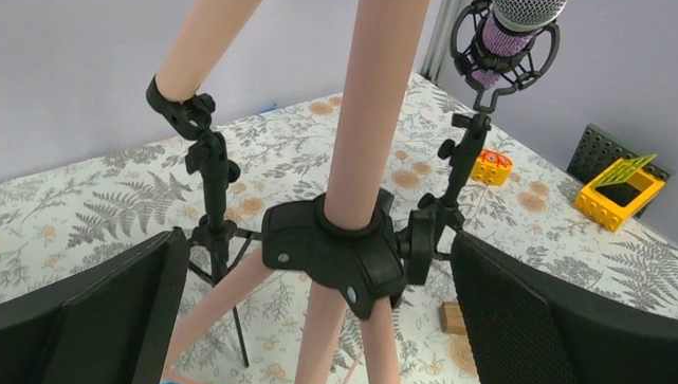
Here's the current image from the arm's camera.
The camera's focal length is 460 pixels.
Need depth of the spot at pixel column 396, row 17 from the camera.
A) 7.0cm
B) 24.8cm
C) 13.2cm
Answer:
C) 13.2cm
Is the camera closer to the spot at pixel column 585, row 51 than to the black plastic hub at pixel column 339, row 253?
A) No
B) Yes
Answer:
A) No
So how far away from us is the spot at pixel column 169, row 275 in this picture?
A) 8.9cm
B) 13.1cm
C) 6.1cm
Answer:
B) 13.1cm
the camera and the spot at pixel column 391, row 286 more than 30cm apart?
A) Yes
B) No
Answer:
B) No
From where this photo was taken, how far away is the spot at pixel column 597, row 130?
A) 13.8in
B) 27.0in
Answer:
B) 27.0in
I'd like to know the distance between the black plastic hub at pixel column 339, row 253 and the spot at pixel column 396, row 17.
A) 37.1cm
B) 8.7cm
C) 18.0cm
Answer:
B) 8.7cm
